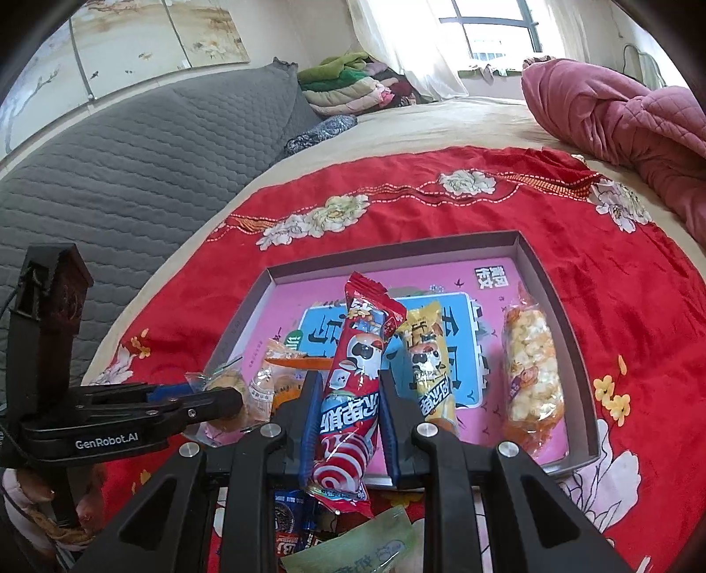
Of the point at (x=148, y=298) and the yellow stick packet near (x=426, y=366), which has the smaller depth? Going with the yellow stick packet near (x=426, y=366).
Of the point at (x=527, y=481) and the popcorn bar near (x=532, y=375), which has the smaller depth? Going with the point at (x=527, y=481).
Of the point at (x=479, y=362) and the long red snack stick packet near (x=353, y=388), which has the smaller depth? Going with the long red snack stick packet near (x=353, y=388).
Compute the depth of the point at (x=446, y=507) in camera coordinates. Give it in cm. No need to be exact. About 5 cm.
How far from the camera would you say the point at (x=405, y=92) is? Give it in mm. 1650 mm, roughly.
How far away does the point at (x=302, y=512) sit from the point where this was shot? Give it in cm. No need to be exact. Maybe 13 cm.
